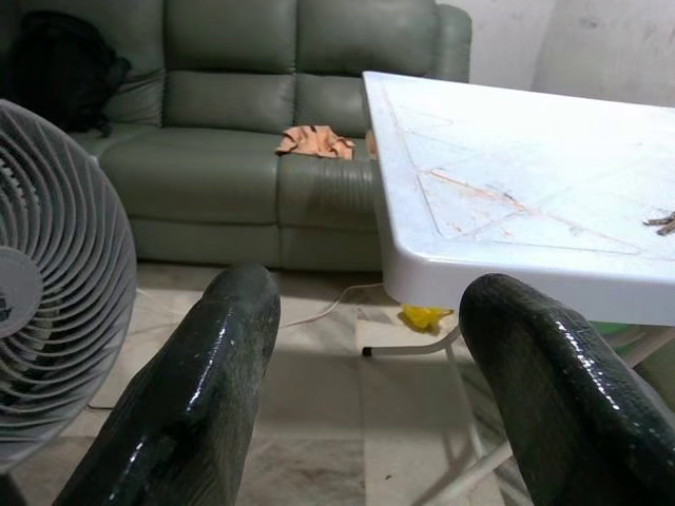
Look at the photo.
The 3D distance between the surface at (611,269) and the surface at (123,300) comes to 38.6 centimeters.
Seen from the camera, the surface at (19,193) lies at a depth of 30.8 centimeters.
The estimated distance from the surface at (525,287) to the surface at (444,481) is 97.4 centimeters.
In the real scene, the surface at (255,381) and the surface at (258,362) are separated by 0.4 centimeters, point to point.
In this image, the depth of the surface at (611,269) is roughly 30.9 centimeters.
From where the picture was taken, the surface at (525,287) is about 8.9 centimeters away.
